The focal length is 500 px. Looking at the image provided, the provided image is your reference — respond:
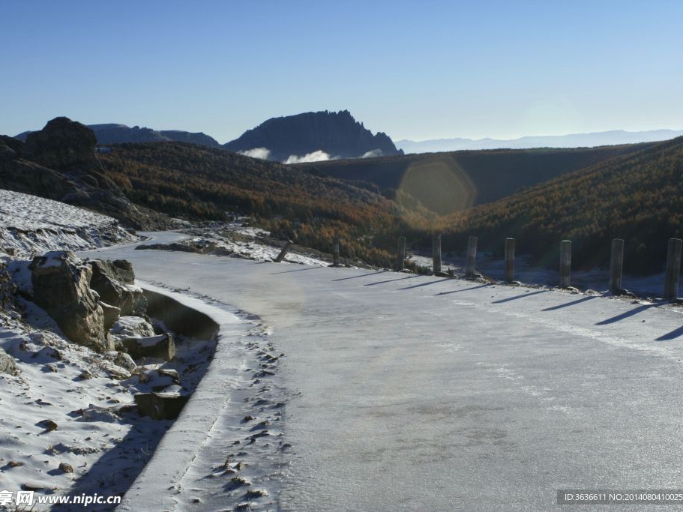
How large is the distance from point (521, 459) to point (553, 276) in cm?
1526

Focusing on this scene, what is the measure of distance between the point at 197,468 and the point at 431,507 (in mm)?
1312

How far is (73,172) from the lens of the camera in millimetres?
24316

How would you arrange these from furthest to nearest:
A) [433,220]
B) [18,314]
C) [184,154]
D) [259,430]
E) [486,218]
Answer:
[184,154], [433,220], [486,218], [18,314], [259,430]

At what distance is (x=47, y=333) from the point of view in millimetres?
4754

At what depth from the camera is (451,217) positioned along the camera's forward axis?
34.7 m

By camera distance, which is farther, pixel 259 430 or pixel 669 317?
pixel 669 317

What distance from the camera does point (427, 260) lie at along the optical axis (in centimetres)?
2145

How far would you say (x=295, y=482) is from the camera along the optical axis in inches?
102

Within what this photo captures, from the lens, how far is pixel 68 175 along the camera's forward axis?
78.4 ft

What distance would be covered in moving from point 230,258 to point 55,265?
844 centimetres

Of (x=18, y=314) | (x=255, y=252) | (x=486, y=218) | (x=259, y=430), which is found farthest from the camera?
(x=486, y=218)

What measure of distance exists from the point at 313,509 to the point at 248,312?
4.63 meters

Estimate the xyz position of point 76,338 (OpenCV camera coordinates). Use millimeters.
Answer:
(-2650, 826, 5081)

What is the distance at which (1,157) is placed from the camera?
21.4 m

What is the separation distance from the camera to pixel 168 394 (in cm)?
403

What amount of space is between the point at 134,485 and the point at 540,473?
2.09 meters

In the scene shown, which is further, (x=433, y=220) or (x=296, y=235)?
(x=433, y=220)

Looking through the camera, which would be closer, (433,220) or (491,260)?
(491,260)

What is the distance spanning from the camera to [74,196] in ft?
71.4

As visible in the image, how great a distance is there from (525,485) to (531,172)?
73.4 metres

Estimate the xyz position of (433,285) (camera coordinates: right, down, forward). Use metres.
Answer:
(1.71, 0.54, 9.32)

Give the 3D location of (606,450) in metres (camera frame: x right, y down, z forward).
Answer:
(1.45, 1.07, 2.76)
